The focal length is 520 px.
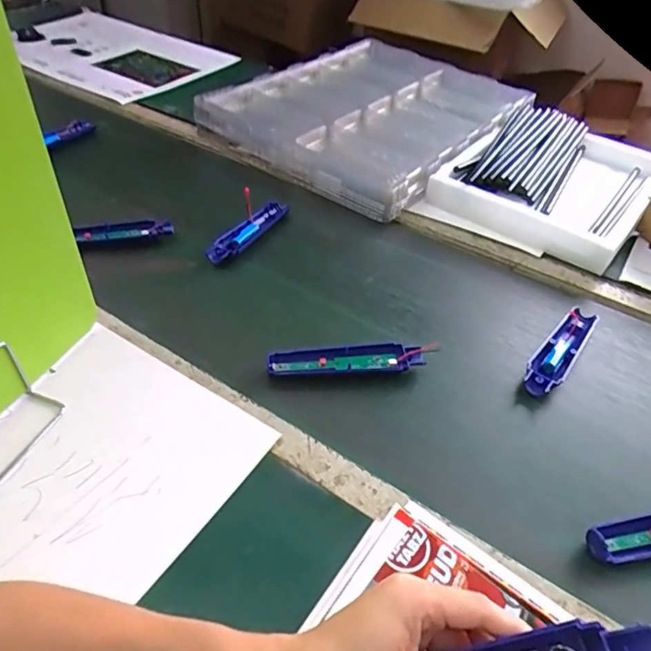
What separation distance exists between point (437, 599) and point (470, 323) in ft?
1.416

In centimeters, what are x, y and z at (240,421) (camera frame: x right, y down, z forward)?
(-8.4, 9.4, 50.8)

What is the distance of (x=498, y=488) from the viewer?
19.70 inches

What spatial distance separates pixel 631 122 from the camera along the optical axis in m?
2.103

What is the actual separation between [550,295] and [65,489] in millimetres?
621

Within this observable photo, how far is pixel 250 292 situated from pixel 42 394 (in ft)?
0.859

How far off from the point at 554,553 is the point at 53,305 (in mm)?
540

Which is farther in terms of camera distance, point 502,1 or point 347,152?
point 502,1

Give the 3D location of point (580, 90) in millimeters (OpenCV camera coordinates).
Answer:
(970, -891, 1995)

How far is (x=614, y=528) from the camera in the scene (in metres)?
0.447

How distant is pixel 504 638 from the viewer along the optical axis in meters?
0.271

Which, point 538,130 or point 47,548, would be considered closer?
point 47,548

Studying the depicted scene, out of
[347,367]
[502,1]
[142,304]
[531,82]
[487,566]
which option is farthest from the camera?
[531,82]

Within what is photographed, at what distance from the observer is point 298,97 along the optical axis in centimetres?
107.2

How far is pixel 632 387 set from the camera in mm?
587

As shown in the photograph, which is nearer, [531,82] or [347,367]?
[347,367]

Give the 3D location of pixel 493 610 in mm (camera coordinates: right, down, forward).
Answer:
(89, 151, 276)

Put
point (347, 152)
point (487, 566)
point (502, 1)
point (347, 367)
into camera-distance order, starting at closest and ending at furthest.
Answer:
point (487, 566) → point (347, 367) → point (347, 152) → point (502, 1)

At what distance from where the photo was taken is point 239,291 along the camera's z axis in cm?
66.9

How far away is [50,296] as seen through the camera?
1.723 feet

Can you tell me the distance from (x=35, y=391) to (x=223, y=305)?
0.230m

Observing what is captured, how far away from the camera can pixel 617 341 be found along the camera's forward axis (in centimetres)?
63.8

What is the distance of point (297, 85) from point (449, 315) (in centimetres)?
66.3
